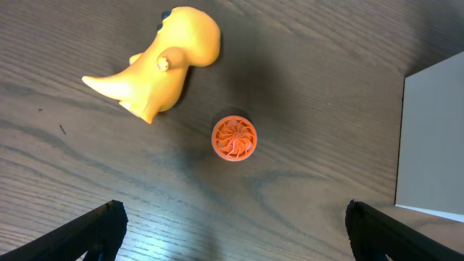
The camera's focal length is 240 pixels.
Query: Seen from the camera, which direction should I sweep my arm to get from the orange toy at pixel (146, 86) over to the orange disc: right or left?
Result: Right.
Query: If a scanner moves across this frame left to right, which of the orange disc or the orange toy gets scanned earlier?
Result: The orange toy.
